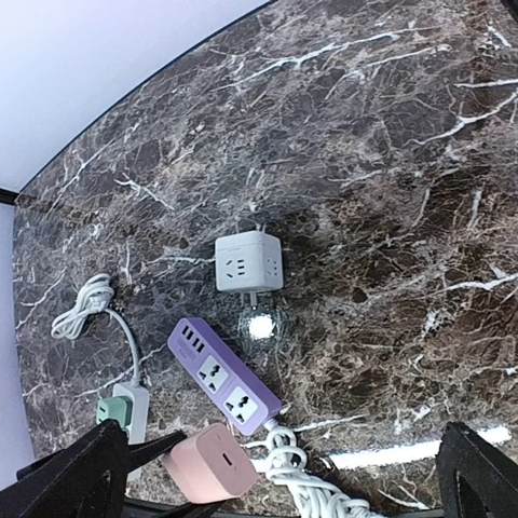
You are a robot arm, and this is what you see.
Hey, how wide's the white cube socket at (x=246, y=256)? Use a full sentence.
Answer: Width-wise, the white cube socket at (x=246, y=256) comes in at 7.0 centimetres.
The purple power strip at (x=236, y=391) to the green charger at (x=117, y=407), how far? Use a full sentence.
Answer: The distance separating the purple power strip at (x=236, y=391) and the green charger at (x=117, y=407) is roughly 18.4 centimetres.
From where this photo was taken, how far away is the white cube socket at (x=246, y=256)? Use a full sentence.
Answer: In this image, the depth of the white cube socket at (x=246, y=256) is roughly 37.1 centimetres.
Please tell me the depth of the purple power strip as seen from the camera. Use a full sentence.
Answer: The purple power strip has a depth from the camera of 38.7 centimetres.
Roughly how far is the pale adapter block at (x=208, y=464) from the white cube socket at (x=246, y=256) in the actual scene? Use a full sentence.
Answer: Taking depth into account, the pale adapter block at (x=208, y=464) and the white cube socket at (x=246, y=256) are 22.6 centimetres apart.
